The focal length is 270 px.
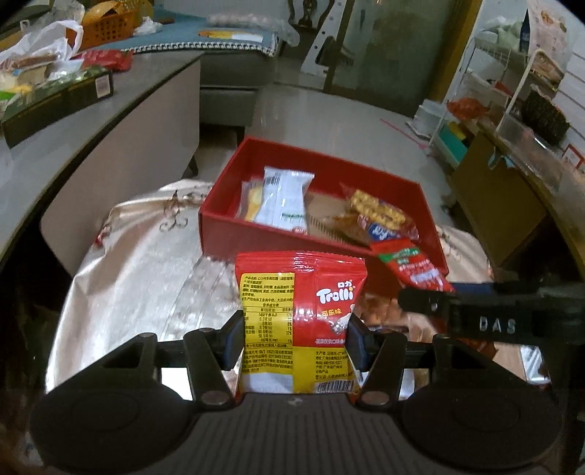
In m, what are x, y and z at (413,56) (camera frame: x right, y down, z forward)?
(0.791, -1.320, 1.331)

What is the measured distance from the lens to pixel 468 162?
772 millimetres

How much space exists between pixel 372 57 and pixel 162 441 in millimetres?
1995

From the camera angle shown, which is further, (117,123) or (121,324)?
(117,123)

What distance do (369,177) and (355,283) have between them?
0.30 metres

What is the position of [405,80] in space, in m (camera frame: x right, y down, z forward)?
(0.759, -1.184, 1.476)

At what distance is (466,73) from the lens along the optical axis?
0.88 metres

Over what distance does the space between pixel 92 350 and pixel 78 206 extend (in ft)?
0.53

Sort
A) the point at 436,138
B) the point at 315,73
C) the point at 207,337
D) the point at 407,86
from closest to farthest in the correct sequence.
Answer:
the point at 207,337 → the point at 436,138 → the point at 407,86 → the point at 315,73

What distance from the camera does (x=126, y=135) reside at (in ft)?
1.02

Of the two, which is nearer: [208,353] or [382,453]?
[382,453]

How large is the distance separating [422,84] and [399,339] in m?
2.01

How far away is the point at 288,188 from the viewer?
0.34m

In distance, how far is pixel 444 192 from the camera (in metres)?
1.06

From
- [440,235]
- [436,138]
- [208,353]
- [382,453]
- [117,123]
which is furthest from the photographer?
[436,138]

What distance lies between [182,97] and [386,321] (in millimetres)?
584

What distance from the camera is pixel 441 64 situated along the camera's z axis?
4.208 feet

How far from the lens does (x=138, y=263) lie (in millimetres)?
281

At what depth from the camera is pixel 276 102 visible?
1.31 meters

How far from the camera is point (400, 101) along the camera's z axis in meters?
1.59

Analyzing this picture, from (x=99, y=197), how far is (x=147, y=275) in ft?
0.42

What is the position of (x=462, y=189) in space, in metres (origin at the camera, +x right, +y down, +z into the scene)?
(0.591, -0.229, 0.811)

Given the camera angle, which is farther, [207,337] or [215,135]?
[215,135]
